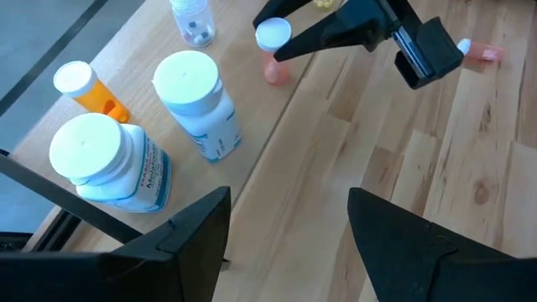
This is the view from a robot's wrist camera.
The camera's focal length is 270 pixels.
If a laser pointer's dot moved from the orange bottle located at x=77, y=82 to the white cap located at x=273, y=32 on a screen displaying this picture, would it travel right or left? right
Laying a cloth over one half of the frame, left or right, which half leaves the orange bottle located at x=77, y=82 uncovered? right
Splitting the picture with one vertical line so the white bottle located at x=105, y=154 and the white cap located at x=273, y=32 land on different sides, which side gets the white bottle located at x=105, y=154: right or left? left
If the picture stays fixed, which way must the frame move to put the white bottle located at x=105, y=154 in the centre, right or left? left
